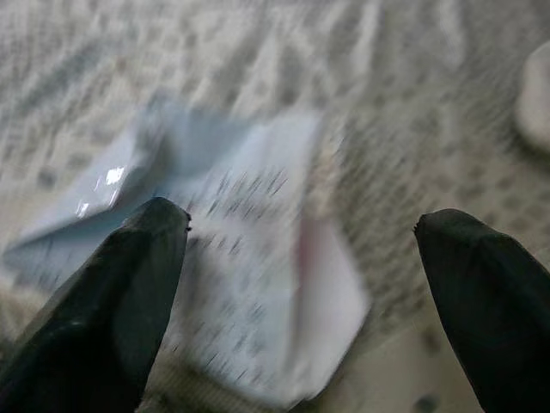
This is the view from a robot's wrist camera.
Taking pixel 249,376 as the closer one, how much farther is pixel 259,119?

2.6 inches

whats closer to the camera the crumpled printed wrapper at 257,300 or pixel 486,192

the crumpled printed wrapper at 257,300

distance camera pixel 382,253

5.2 inches

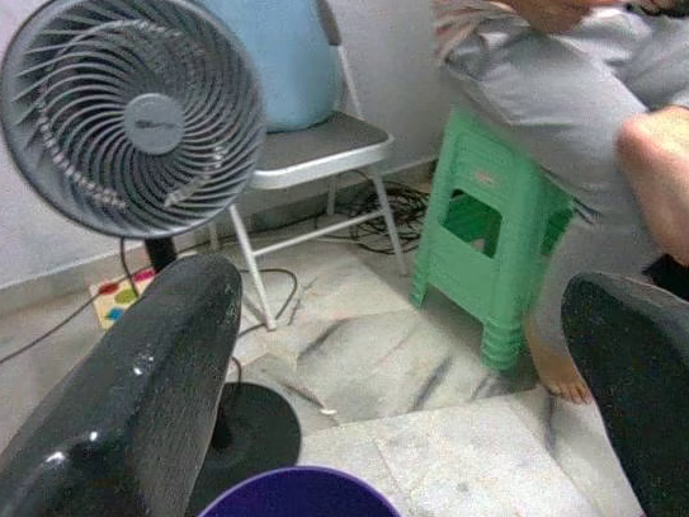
whats closer to the camera pixel 649,441 or pixel 495,372

pixel 649,441

distance camera pixel 575,189

32.3 inches

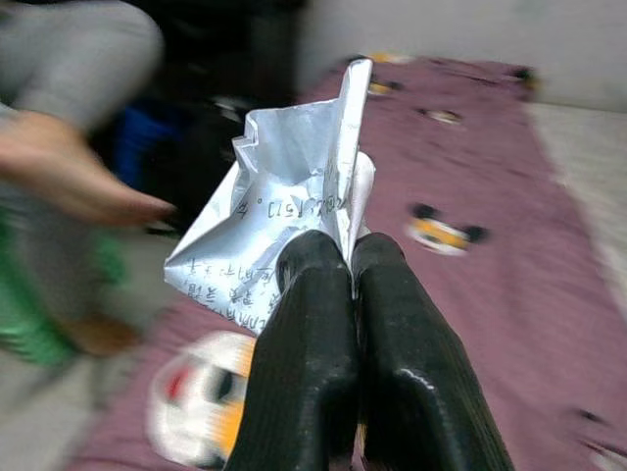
whats closer to the camera the silvery wrapper at 285,187 or pixel 27,353

the silvery wrapper at 285,187

distance camera pixel 572,284

21.9 inches

